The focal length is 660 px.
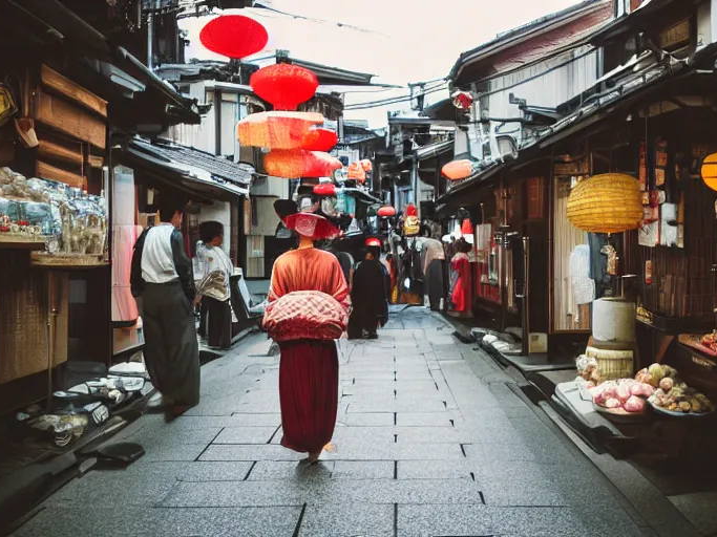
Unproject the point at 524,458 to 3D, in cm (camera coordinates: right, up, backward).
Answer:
(186, -214, -733)

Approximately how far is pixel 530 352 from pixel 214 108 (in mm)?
16519

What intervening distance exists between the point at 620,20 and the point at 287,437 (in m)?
9.06

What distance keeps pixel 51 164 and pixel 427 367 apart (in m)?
8.46

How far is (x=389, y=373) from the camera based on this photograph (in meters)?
13.0

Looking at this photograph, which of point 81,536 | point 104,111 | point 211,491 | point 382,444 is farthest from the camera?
point 104,111

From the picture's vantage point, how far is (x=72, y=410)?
782 cm

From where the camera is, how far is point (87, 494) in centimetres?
623

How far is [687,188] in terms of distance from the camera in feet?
27.1

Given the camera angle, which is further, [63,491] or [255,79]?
[255,79]

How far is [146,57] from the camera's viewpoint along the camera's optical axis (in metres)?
12.0

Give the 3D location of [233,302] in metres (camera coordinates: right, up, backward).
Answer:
(-3.37, -0.92, -17.82)

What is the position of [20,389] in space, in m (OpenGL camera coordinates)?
(-3.82, -1.37, -7.52)

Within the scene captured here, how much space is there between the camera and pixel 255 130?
11569 mm

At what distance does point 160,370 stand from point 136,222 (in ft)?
12.7

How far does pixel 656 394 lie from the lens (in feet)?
26.2

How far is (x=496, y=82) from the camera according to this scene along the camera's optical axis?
2328cm

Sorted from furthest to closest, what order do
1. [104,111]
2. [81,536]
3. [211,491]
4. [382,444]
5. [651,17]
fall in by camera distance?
1. [651,17]
2. [104,111]
3. [382,444]
4. [211,491]
5. [81,536]

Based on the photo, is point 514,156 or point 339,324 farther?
point 514,156

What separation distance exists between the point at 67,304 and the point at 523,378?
7858 millimetres

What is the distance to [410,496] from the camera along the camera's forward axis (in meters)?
6.08

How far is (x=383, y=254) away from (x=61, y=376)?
125 feet
